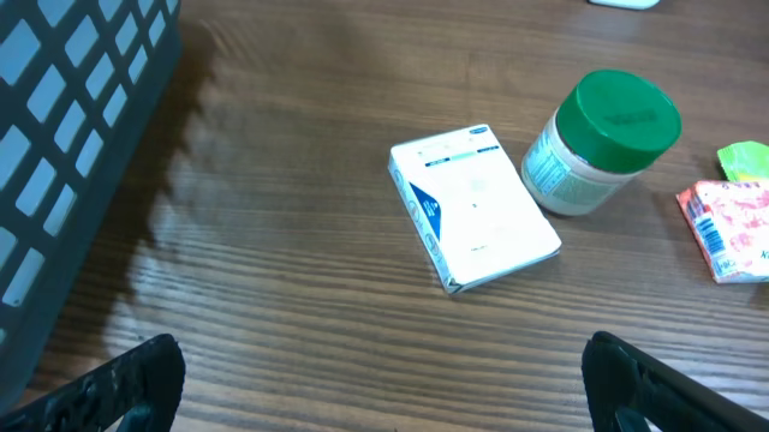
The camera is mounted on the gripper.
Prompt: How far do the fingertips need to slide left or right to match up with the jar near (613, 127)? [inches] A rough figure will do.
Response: Right by 5 in.

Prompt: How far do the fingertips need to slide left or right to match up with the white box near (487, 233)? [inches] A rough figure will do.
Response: Right by 3 in.

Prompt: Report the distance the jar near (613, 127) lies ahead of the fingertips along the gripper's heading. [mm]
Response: 156 mm.

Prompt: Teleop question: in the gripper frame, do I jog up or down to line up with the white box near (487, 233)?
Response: Down.

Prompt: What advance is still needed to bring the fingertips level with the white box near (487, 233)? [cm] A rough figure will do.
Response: 15 cm.

